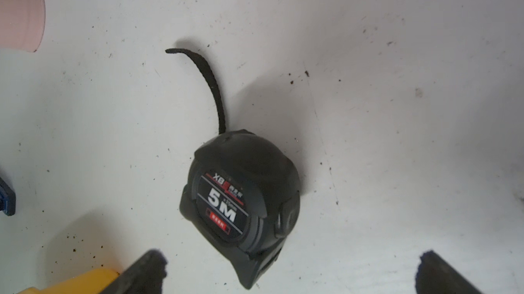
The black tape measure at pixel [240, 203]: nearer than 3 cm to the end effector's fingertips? No
